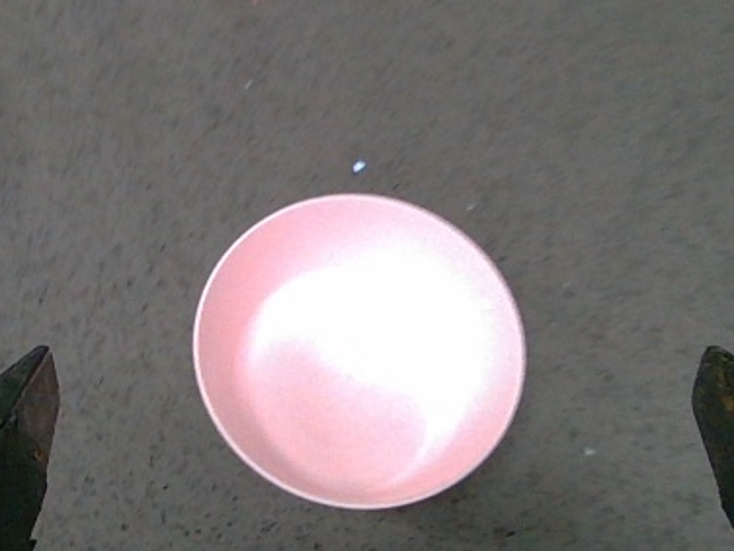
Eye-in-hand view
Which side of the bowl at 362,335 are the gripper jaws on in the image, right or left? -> left
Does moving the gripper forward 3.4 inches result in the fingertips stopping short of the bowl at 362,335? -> yes
